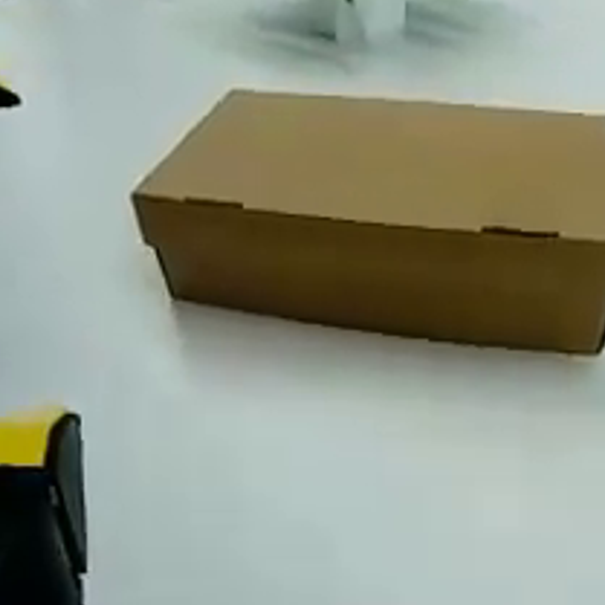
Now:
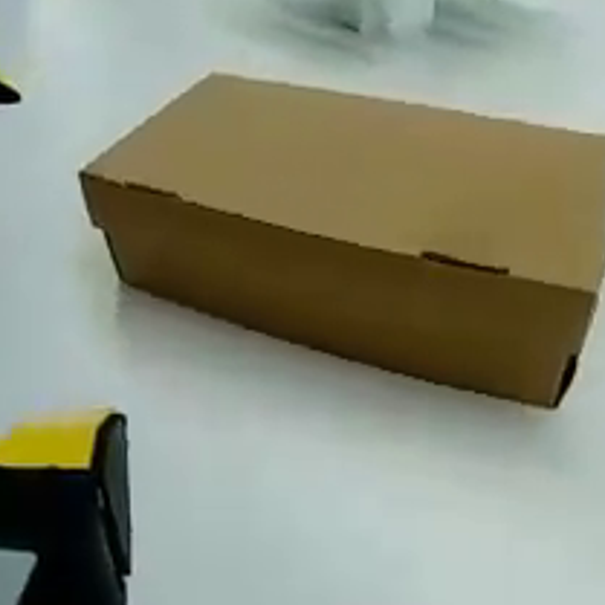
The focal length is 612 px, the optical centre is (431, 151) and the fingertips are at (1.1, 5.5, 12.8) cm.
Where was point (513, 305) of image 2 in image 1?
[559, 266]
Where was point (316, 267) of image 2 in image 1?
[367, 255]
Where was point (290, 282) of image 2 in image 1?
[349, 270]
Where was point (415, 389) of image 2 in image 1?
[462, 354]
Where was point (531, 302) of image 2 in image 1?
[576, 260]
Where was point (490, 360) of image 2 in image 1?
[534, 318]
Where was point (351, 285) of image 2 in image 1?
[400, 267]
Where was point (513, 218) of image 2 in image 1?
[544, 191]
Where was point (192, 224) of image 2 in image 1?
[244, 230]
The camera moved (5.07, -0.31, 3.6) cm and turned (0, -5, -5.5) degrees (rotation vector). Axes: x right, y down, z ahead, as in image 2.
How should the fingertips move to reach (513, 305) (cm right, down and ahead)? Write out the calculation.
Same point in image 1: (559, 266)
Lens distortion: small
Corrected for the turn = (559, 266) rotated by (0, 5, 5.5) degrees = (604, 283)
Disparity in x = 604 − 513 = 91 px
Pixels from centre = 604 − 431 = 173 px
Depth = (focal length × move right − pixels from centre × move ahead) / disparity = (612 × 5.07 − 173 × 3.6) / 91 = (3102.84 − 622.8) / 91 = 2480.04 / 91 = 27.3 cm
Right of the camera ≈ 3.8 cm
Down from the camera ≈ 7.1 cm
Offset = (right, down, depth) − fingertips = (3.8, 7.1, 27.3) − (1.1, 5.5, 12.8) = (2.7, 1.6, 14.5) cm
Would closing now pinch that exact spot? no
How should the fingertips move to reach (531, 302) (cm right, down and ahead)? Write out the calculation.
Same point in image 1: (576, 260)
Lens distortion: small
Corrected for the turn = (576, 260) rotated by (0, 5, 5.5) degrees = (622, 279)
Disparity in x = 622 − 531 = 91 px
Pixels from centre = 622 − 431 = 191 px
Depth = (focal length × move right − pixels from centre × move ahead) / disparity = (612 × 5.07 − 191 × 3.6) / 91 = (3102.84 − 687.6) / 91 = 2415.24 / 91 = 26.5 cm
Right of the camera ≈ 4.5 cm
Down from the camera ≈ 6.7 cm
Offset = (right, down, depth) − fingertips = (4.5, 6.7, 26.5) − (1.1, 5.5, 12.8) = (3.4, 1.2, 13.7) cm
Would closing now pinch that exact spot? no
